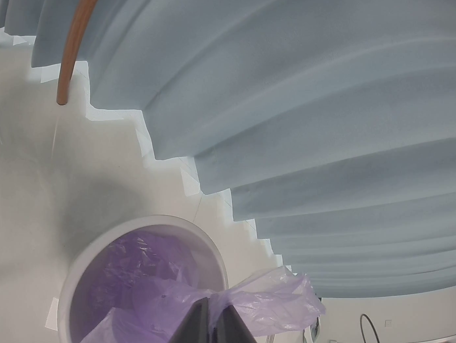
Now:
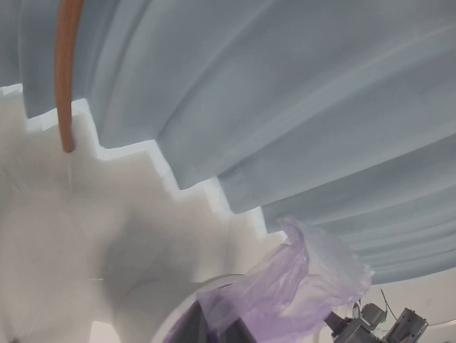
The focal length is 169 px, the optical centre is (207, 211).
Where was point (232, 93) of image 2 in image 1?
[215, 75]
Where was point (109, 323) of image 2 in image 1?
[63, 270]
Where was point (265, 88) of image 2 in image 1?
[243, 74]
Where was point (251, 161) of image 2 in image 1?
[226, 145]
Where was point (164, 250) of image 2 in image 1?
[130, 213]
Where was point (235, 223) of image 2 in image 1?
[203, 202]
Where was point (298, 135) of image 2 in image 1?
[271, 126]
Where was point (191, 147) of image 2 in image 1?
[172, 120]
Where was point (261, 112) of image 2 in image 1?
[236, 94]
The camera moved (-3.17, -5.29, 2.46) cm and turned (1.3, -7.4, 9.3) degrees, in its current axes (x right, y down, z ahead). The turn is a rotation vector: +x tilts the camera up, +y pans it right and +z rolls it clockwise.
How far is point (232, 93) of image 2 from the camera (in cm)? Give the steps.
In image 1: (215, 75)
Lens distortion: too large to triangulate
Estimated depth ~ 23.7 cm
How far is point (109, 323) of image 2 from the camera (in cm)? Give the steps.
In image 1: (63, 270)
Lens distortion: too large to triangulate
Estimated depth ~ 27.1 cm
